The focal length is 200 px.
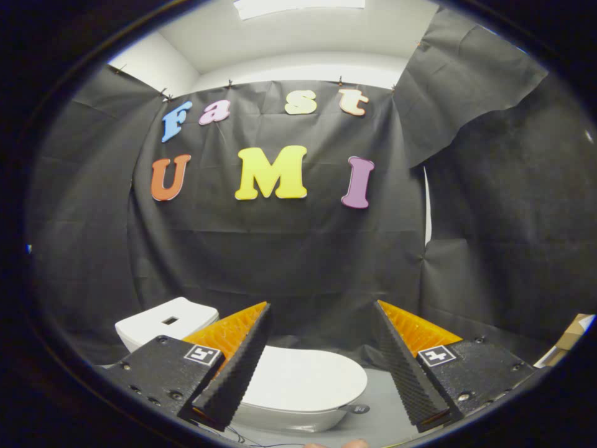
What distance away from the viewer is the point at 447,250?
68.9cm

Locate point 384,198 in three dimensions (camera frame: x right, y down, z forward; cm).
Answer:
(44.3, -15.7, 96.7)

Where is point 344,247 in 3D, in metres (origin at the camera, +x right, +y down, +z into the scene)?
(0.241, 0.146, 1.041)

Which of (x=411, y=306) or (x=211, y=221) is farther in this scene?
(x=211, y=221)

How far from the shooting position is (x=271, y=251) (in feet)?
3.524

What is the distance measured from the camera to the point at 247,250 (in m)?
1.086

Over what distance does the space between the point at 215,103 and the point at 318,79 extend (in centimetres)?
72.1

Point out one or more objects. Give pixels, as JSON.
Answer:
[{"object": "tank", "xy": [165, 323]}, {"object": "toilet lid", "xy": [302, 379]}]

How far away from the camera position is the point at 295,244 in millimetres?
1061

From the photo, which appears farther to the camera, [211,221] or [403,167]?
[211,221]

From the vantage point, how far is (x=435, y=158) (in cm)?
70.3

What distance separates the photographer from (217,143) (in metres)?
1.056

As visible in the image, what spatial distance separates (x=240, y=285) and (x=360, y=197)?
886 mm

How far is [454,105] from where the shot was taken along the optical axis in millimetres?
397

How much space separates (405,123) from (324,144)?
464mm

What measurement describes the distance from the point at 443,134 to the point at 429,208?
1.422 feet

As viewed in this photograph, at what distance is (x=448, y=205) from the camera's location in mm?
678
